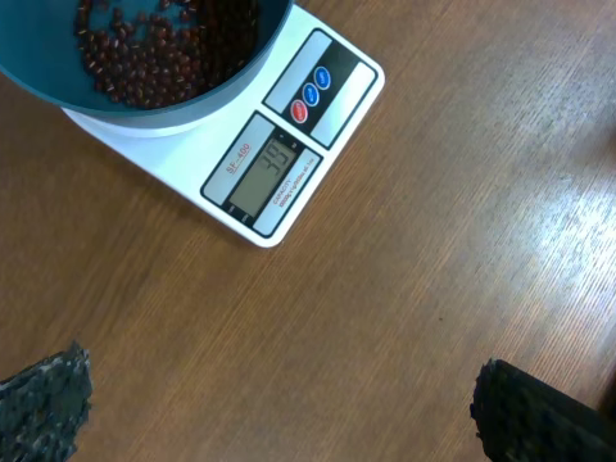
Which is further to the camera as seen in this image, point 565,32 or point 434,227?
point 565,32

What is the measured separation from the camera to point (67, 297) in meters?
0.274

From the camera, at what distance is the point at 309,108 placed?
0.285 metres

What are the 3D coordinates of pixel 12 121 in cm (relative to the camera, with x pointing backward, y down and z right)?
(-28.5, -7.8, -21.0)

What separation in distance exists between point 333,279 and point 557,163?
0.190 metres

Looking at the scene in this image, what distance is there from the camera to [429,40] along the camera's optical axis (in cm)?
31.9

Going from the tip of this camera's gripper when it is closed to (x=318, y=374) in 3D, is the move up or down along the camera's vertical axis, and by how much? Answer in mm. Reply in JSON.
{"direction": "down", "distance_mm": 64}

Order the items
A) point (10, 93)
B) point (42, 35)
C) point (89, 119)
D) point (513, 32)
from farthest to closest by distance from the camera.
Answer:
point (513, 32) > point (10, 93) > point (89, 119) > point (42, 35)

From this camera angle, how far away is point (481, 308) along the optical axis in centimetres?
30.0

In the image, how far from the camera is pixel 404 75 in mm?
314

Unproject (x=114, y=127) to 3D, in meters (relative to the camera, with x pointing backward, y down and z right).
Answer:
(-0.253, -0.064, -0.120)

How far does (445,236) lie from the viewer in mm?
303

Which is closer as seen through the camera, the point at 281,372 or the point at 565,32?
the point at 281,372

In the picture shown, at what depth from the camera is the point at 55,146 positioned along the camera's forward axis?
28.5 cm

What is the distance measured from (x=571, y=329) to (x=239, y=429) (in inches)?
9.63

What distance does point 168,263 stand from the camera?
11.14 inches

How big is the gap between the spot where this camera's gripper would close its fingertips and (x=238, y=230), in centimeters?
18.5

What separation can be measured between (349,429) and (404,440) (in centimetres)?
3.9

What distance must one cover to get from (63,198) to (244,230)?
0.429 feet

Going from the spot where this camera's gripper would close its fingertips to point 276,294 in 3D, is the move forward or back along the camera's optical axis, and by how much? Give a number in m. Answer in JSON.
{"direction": "forward", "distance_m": 0.192}

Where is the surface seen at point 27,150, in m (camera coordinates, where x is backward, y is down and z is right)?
(-0.283, -0.057, -0.198)

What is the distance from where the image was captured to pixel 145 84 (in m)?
0.251

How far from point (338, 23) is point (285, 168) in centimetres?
12.5

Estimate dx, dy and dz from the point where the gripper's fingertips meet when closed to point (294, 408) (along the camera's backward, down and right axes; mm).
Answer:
(-185, 86, -4)

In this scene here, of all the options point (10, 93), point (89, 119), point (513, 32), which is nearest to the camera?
point (89, 119)

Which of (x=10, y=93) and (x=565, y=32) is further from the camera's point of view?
(x=565, y=32)

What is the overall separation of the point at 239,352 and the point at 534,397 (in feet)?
0.742
